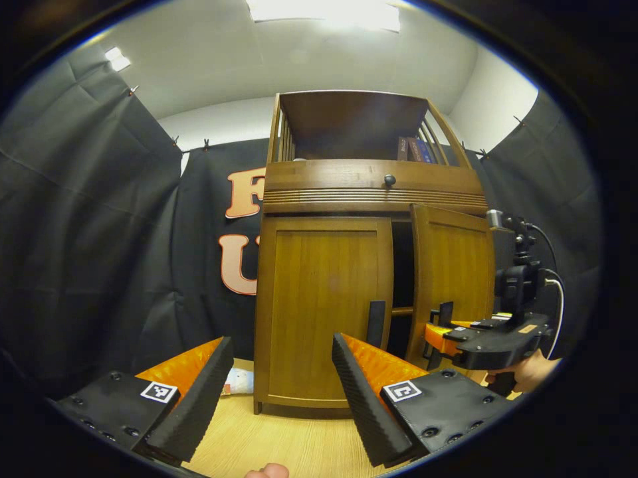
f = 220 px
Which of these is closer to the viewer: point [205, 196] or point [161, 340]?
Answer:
Point [161, 340].
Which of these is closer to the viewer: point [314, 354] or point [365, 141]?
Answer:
Point [314, 354].
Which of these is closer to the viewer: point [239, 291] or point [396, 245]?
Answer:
Point [396, 245].
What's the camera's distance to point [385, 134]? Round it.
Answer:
31 in.
